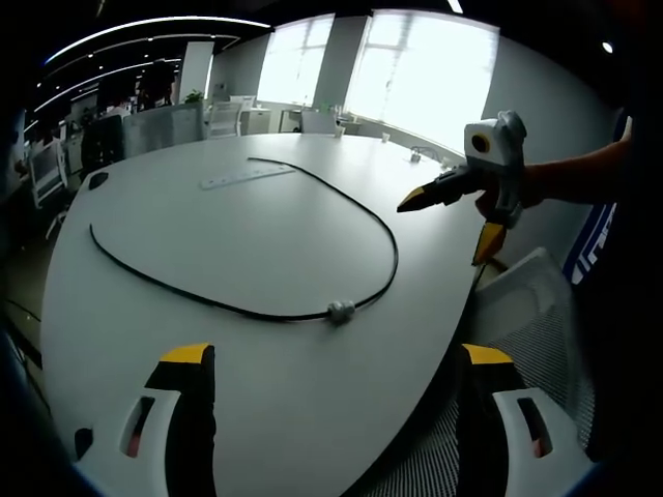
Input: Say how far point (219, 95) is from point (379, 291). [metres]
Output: It comes to 7.175 metres.
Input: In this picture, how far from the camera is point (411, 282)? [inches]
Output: It's 13.5 inches away.
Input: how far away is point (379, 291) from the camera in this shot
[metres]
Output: 0.306 metres or so.
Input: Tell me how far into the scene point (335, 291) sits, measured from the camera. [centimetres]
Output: Depth: 29.5 centimetres.
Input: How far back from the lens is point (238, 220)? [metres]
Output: About 0.375 metres.
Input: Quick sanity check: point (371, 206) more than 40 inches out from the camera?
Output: no
